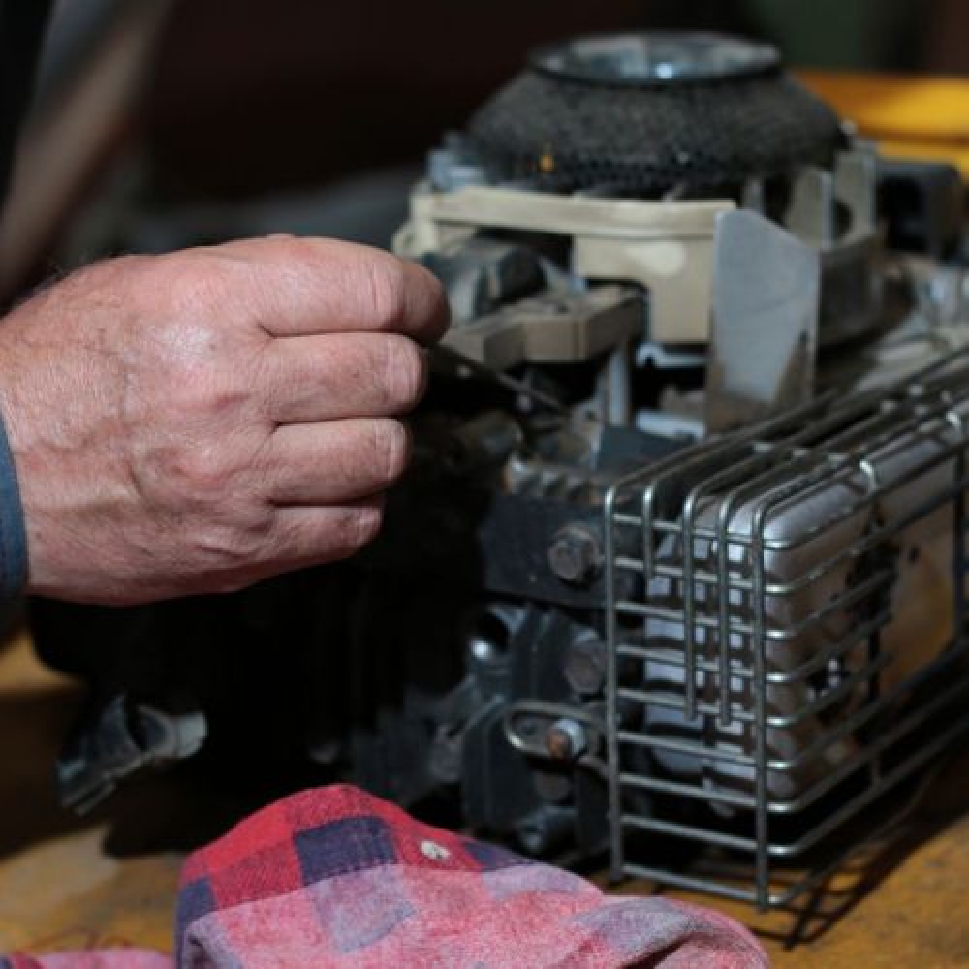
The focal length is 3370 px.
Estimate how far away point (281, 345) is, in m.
1.30
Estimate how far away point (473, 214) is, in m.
1.50
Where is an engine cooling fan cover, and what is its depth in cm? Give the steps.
Pixel: (654, 115)
Edge pixels: (471, 123), (836, 115)
Span in pixels = √((836 − 471)² + (123 − 115)²) = 365 px
True span ≈ 16.5 cm
Depth = focal length × true span ÷ span in pixels = 3370 × 16.5 ÷ 365 = 152.3 cm
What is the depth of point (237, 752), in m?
1.52
